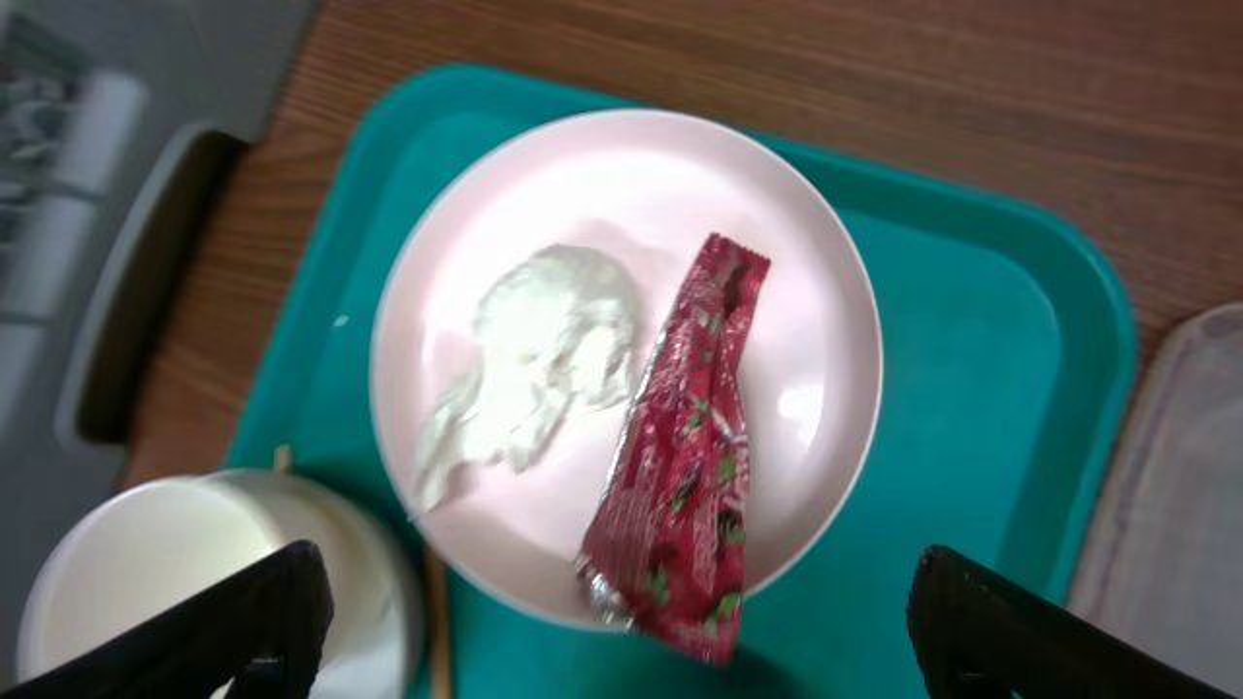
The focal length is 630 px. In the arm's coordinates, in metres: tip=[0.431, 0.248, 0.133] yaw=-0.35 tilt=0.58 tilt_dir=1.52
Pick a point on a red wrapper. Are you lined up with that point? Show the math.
Red wrapper: pixel (678, 457)
Where the gripper would land: (682, 497)
Offset right in the image ≈ -0.002 m
Offset up in the image ≈ 0.013 m
Image right, in the arm's axes = (cos(yaw), sin(yaw)) = (cos(-0.35), sin(-0.35)) = (0.939, -0.343)
Image up, in the arm's axes = (-sin(yaw), cos(yaw)) = (0.343, 0.939)
Move = offset right × image right + offset up × image up = -0.002 × (0.939, -0.343) + 0.013 × (0.343, 0.939) = (0.003, 0.013) m
New position = tip + move = (0.431, 0.248) + (0.003, 0.013) = (0.434, 0.261) m
Distance to move = √(0.003² + 0.013²) = 0.013 m
Lined up (within 0.02 m)? 0.013 < 0.02, so yes
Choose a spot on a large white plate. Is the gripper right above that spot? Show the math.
Large white plate: pixel (779, 253)
Where the gripper would land: (682, 497)
Offset right in the image ≈ 0.033 m
Offset up in the image ≈ 0.084 m
Image right, in the arm's axes = (cos(yaw), sin(yaw)) = (cos(-0.35), sin(-0.35)) = (0.939, -0.343)
Image up, in the arm's axes = (-sin(yaw), cos(yaw)) = (0.343, 0.939)
Move = offset right × image right + offset up × image up = 0.033 × (0.939, -0.343) + 0.084 × (0.343, 0.939) = (0.060, 0.068) m
New position = tip + move = (0.431, 0.248) + (0.060, 0.068) = (0.491, 0.316) m
Distance to move = √(0.060² + 0.068²) = 0.091 m
Lined up (within 0.02 m)? 0.091 ≥ 0.02, so no
